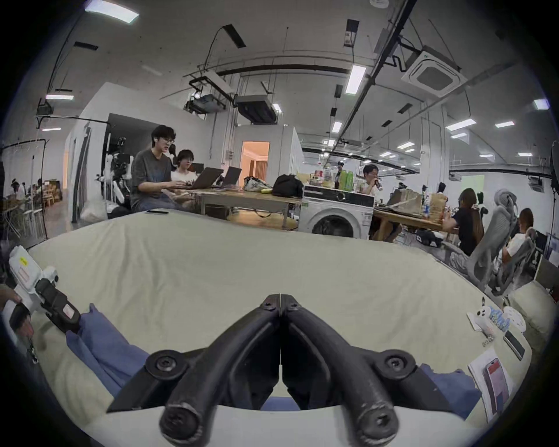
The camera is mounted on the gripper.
Operator: Estimate the distance from the camera to the spot at pixel (187, 163). I need it in feet. Digits only.
Robot: 5.7
Operator: If you measured from the camera, would the spot at pixel (278, 272) or the spot at pixel (240, 200) be closer?
Robot: spot at pixel (278, 272)
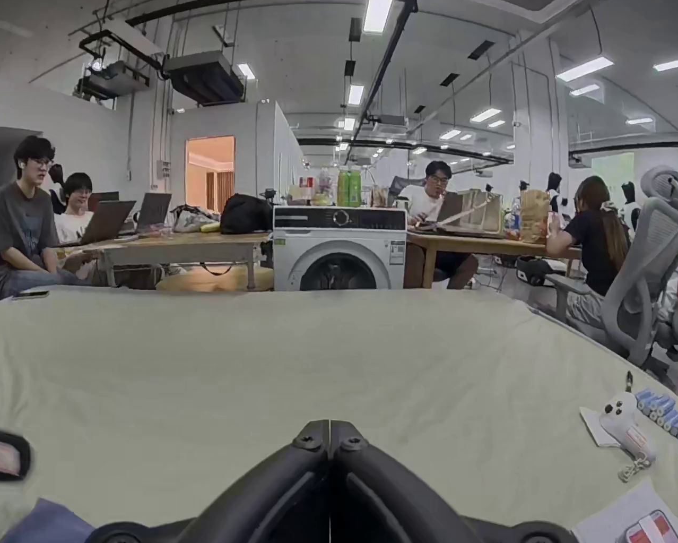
Operator: Estimate the distance from the camera to the spot at pixel (335, 27). I need it in feet. Digits only.
Robot: 18.0
Operator: If you measured from the camera, would the spot at pixel (197, 482) or the spot at pixel (519, 407) be closer?
Robot: spot at pixel (197, 482)
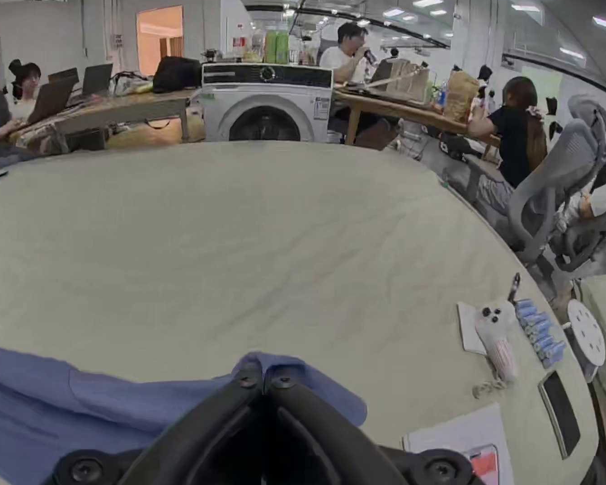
Operator: Estimate the distance from the camera to the spot at pixel (299, 267). I need it in feet. Digits only.
Robot: 1.2
Operator: If you measured from the camera, would the spot at pixel (293, 342) or the spot at pixel (265, 58) be closer?
Robot: spot at pixel (293, 342)
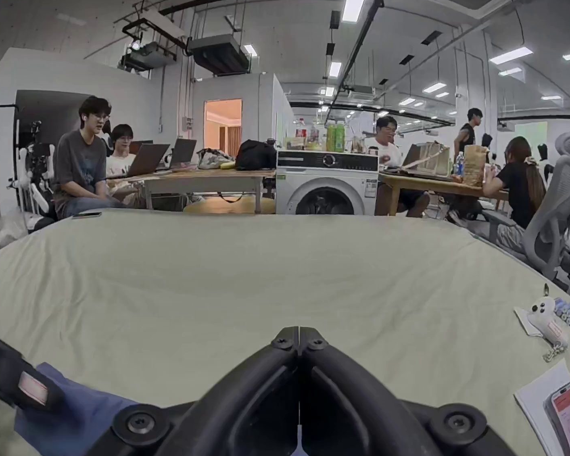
Operator: Estimate the distance from the camera to the spot at pixel (408, 336). I need it in feet. Digits only.
Robot: 0.9
Operator: If you measured from the camera, would the spot at pixel (422, 172) or the spot at pixel (360, 50) be closer?
Robot: spot at pixel (422, 172)
